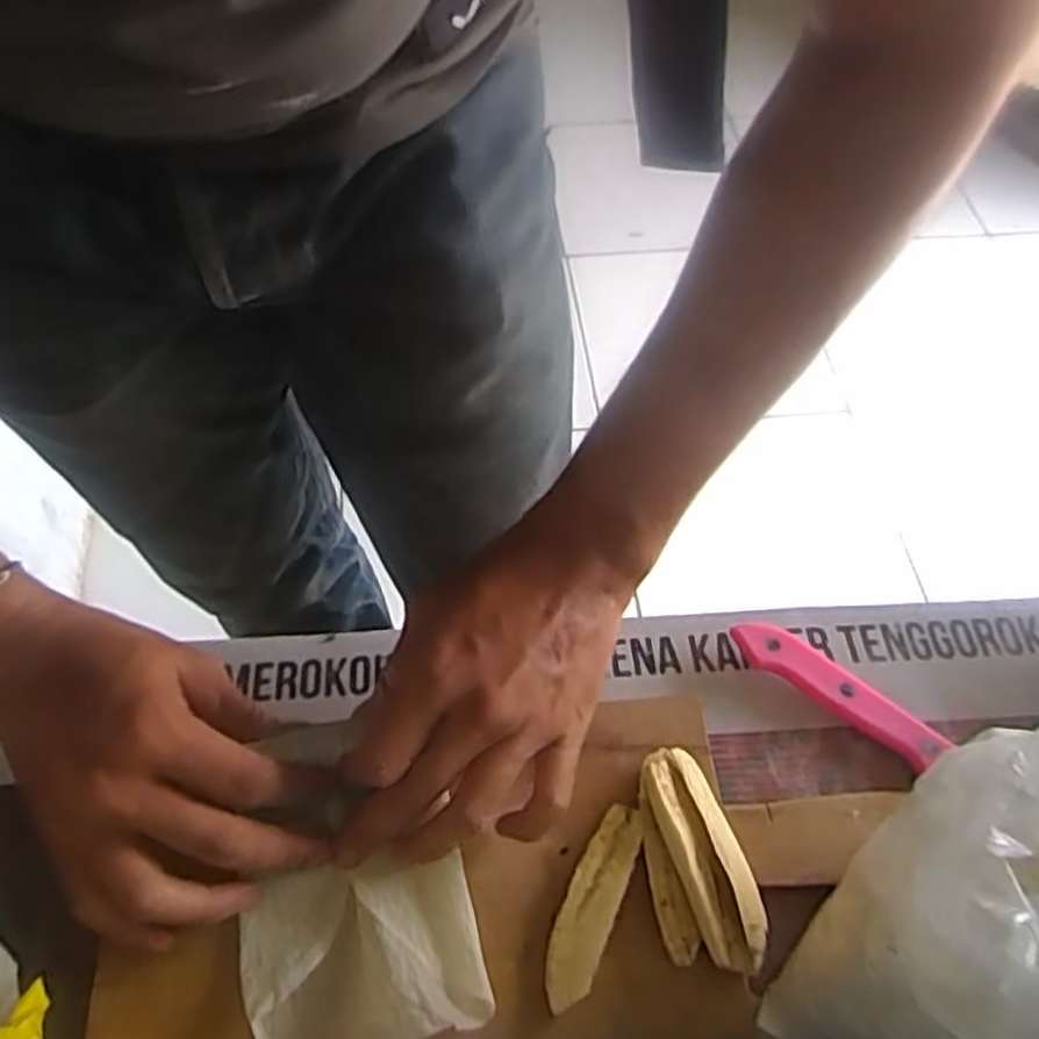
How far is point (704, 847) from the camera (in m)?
0.363
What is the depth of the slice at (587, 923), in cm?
36.3
